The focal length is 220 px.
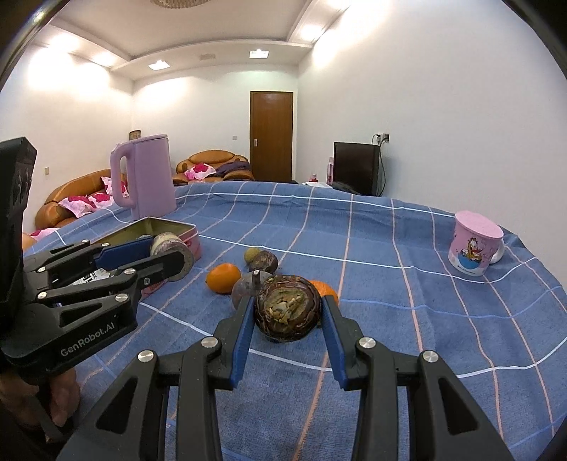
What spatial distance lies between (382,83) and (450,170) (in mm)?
988

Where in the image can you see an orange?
(324, 288)

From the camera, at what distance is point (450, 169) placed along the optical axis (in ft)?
2.927

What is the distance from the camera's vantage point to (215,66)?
3.126m

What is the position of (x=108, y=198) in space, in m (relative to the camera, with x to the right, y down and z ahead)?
(-2.151, -0.559, 1.953)

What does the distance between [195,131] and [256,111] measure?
1.281 m

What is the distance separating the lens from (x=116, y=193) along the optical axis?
38.9 centimetres

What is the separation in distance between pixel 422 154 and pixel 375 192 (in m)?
0.507

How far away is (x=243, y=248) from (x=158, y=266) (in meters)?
0.217

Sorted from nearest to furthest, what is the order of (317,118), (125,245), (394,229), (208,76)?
(125,245) → (394,229) → (317,118) → (208,76)

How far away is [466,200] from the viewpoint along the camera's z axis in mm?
821

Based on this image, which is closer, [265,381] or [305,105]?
[265,381]

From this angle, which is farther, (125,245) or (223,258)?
(223,258)

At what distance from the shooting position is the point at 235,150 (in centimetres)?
396.8

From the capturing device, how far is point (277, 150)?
4.168 metres

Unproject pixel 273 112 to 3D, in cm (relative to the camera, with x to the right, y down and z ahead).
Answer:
(-25.3, -264.3, 380.9)

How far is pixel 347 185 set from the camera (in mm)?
1912

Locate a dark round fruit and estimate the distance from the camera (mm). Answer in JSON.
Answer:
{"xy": [288, 307], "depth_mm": 104}

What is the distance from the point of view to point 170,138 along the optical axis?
3552 mm
